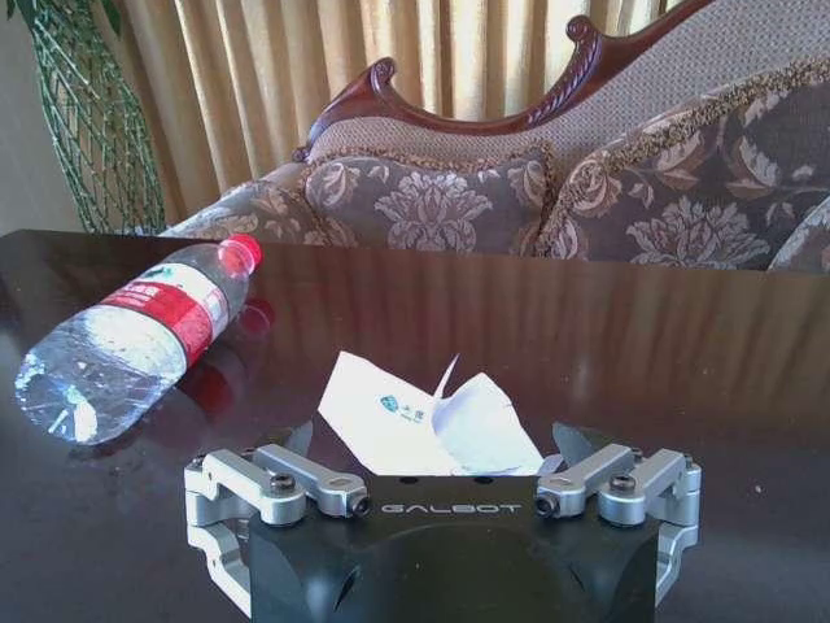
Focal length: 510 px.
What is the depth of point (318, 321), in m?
0.378
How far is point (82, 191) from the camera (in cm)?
175.6
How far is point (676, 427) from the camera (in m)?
0.259
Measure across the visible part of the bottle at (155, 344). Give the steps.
True size ≈ 6.5 cm
Edge pixels: (112, 294), (182, 375)
Size in pixels = √((182 - 112)² + (375 - 294)²) = 107 px
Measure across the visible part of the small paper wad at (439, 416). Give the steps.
True size ≈ 10.6 cm
Edge pixels: (319, 411), (517, 420)
Size in pixels = √((517 - 319)² + (420 - 411)²) = 198 px
